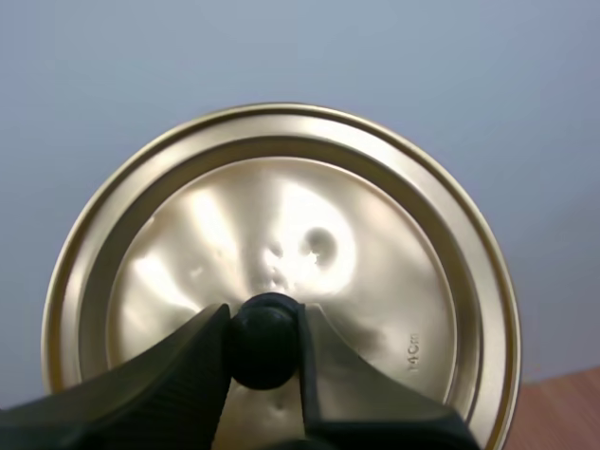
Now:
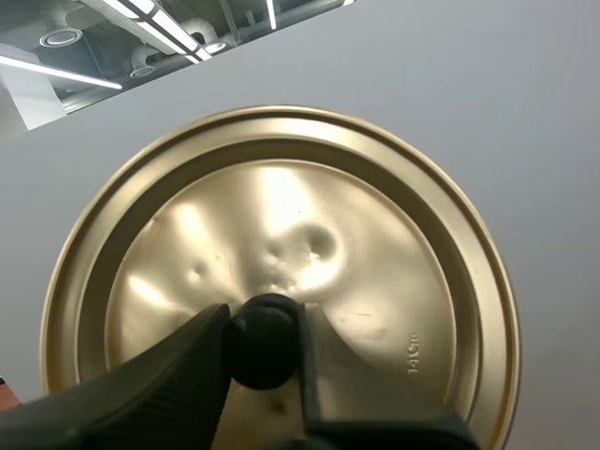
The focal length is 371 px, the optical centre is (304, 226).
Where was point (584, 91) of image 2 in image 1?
out of view
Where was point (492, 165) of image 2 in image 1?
[487, 31]
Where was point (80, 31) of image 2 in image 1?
out of view
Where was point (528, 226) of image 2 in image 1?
[508, 119]
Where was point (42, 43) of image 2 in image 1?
out of view
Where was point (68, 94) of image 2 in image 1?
out of view
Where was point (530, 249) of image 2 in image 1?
[504, 147]
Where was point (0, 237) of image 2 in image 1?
out of view
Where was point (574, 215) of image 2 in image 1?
[559, 112]
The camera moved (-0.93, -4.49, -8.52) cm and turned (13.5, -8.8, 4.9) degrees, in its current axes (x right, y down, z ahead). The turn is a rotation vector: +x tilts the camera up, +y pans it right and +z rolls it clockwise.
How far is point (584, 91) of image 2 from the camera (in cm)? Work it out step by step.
Match in image 1: out of view, so can't triangulate
Estimated depth ≈ 40.7 cm
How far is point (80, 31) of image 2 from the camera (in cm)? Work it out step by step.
Match in image 1: out of view, so can't triangulate
Estimated depth ≈ 324.6 cm
